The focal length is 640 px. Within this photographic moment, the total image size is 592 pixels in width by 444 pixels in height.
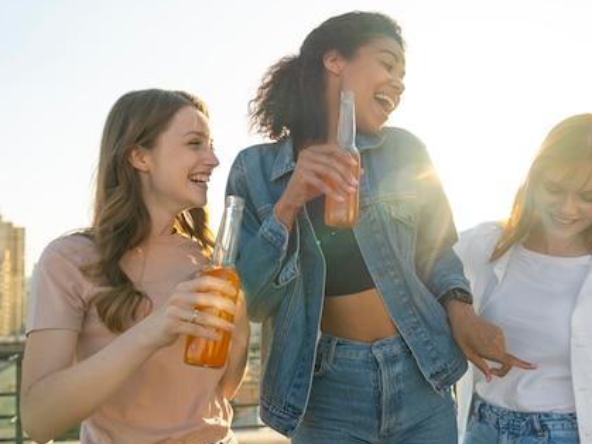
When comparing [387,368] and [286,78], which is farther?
[286,78]

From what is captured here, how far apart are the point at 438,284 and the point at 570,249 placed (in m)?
0.47

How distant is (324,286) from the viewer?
180cm

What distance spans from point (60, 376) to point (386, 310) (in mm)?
883

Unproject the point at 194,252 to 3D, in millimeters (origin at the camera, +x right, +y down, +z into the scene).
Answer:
(-281, 84, 1798)

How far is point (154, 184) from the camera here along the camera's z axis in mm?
1754

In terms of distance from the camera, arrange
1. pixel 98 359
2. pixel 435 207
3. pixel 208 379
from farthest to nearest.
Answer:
pixel 435 207 → pixel 208 379 → pixel 98 359

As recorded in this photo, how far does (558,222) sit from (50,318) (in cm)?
146

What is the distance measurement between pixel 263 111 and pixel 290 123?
121mm

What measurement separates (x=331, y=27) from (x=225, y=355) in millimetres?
1109

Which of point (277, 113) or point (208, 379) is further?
point (277, 113)

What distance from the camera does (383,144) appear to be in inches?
79.7

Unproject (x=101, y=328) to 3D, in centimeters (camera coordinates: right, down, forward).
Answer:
(-45, 25, 152)

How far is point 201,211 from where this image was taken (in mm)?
1995

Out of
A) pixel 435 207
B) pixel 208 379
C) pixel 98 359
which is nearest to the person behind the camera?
pixel 98 359

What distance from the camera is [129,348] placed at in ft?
4.17

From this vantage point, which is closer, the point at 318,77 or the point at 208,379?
the point at 208,379

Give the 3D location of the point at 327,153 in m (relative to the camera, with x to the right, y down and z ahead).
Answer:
(0.08, -0.17, 1.59)

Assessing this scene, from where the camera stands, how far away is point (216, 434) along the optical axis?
5.31 ft

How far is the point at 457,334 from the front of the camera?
182 cm

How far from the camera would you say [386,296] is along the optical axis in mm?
1813

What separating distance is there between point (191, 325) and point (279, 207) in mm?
571

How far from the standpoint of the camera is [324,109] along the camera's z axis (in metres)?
1.99
